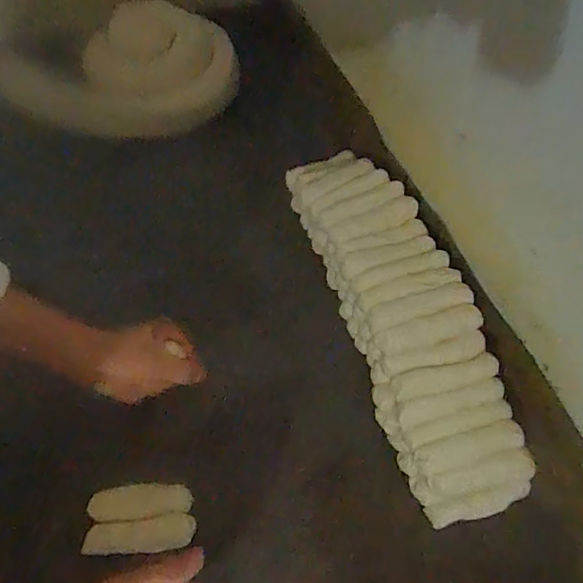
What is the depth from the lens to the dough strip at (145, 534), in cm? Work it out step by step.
Edge pixels: (82, 544), (196, 528)
True span across the view ≈ 11.6 cm
Span in pixels = √((196 − 82)² + (544 − 528)²) = 115 px
Focal length ≈ 480 px
Depth = focal length × true span / span in pixels = 480 × 11.6 / 115 = 48.4 cm
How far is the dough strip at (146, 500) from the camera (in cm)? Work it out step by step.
Edge pixels: (86, 509), (193, 497)
True span across the view ≈ 11.0 cm
Span in pixels = √((193 − 86)² + (509 − 497)²) = 108 px
Depth = focal length × true span / span in pixels = 480 × 11.0 / 108 = 48.9 cm
